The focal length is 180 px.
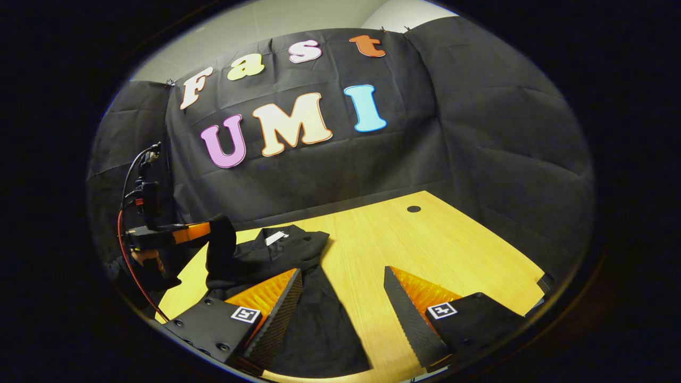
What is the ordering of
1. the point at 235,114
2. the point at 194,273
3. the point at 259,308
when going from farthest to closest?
the point at 235,114
the point at 194,273
the point at 259,308

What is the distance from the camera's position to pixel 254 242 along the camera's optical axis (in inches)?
24.60

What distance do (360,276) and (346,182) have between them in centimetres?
65.2

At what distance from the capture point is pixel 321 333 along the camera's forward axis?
237 millimetres

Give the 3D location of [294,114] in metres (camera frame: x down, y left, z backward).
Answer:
(-0.541, 0.209, -0.749)

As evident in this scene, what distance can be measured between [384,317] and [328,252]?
0.28 m

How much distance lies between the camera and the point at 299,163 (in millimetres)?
858

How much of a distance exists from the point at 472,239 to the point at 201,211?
136.1 cm

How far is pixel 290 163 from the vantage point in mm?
853

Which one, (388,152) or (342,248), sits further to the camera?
(388,152)

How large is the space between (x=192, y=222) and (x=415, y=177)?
4.946 ft

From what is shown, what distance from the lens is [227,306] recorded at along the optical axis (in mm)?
69

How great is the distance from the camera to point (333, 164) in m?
0.88

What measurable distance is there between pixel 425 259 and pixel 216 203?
3.580 feet

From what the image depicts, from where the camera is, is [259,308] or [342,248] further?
[342,248]

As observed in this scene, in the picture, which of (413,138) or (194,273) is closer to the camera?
(194,273)

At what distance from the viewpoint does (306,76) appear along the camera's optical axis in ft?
2.21

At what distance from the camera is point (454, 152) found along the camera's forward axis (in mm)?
834

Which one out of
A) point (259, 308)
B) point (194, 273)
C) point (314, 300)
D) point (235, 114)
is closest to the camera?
point (259, 308)

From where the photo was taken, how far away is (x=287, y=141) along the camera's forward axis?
0.80 meters

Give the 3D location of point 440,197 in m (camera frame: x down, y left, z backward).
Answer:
(-0.087, -0.699, -1.021)

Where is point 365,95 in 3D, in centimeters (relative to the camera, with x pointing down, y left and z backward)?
(-66.8, -15.2, -72.7)

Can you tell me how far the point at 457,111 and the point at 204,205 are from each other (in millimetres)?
1647
